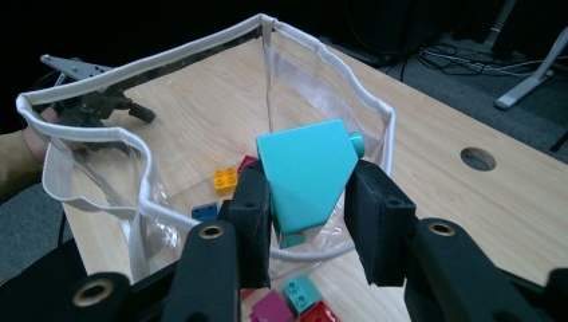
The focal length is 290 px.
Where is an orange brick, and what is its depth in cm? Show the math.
Pixel: (225, 180)
Opposite edges: (223, 169), (228, 193)
Span in the image = √((228 - 223)² + (193 - 169)²) = 25 px
Real span ≈ 3.5 cm
Distance = focal length × real span / span in the image = 290 × 3.5 / 25 = 40.6 cm
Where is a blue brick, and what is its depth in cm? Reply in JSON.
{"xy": [204, 211], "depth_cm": 35.8}
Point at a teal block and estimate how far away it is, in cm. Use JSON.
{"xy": [307, 175], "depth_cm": 9.5}
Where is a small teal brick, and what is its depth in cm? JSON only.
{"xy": [299, 293], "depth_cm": 29.1}
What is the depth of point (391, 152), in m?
0.187
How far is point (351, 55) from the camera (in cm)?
187.9
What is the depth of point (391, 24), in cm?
163.6
